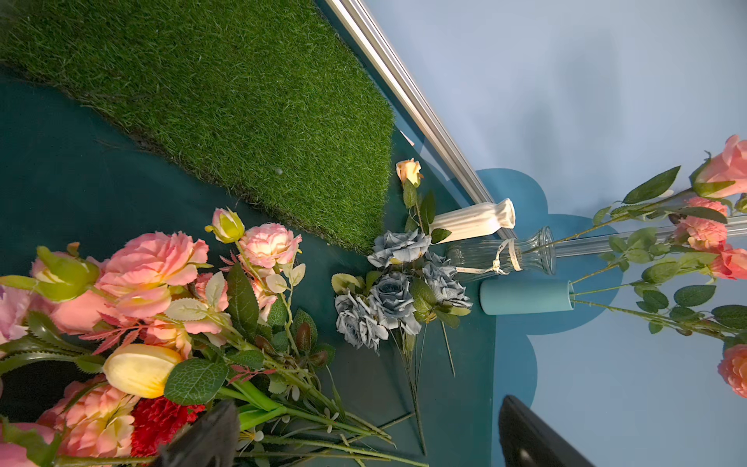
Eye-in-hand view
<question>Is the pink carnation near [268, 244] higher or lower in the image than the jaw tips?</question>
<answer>In the image, the pink carnation near [268, 244] appears higher than the jaw tips.</answer>
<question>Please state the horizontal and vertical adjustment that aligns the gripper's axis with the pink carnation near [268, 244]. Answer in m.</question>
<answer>In the gripper frame, pointing the fingers straight at the pink carnation near [268, 244] calls for a shift of 0.100 m to the left and 0.024 m down.</answer>
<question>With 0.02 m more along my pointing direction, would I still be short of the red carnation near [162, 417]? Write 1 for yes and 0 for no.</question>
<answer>1</answer>
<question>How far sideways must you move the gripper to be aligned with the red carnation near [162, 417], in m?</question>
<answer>Something like 0.157 m to the left.</answer>
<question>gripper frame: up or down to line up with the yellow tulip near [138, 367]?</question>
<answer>To aim directly at the yellow tulip near [138, 367], the end effector must shift, in its own frame, down.</answer>
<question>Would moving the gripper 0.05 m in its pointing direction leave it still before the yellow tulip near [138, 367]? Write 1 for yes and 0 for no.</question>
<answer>1</answer>
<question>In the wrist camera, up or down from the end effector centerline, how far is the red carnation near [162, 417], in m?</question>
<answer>About 0.106 m down.</answer>
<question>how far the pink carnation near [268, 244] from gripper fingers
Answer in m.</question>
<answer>The fingertips are 0.202 m from the pink carnation near [268, 244].</answer>
